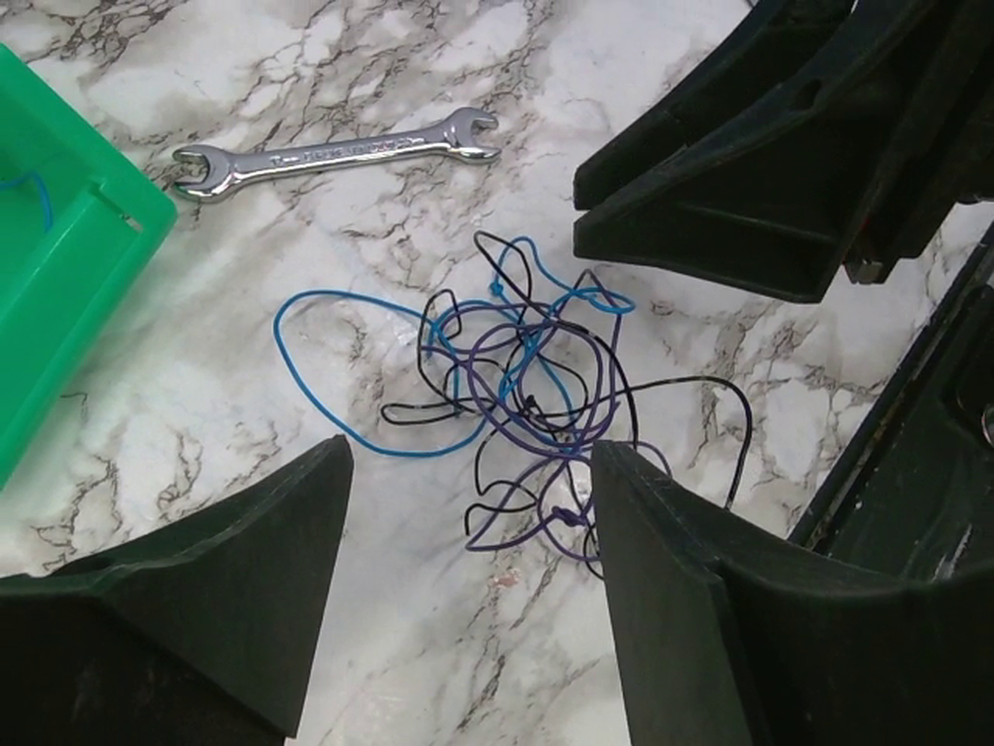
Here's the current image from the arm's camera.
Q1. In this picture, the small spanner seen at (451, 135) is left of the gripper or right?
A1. The answer is left.

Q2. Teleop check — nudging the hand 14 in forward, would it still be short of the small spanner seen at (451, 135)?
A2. No.

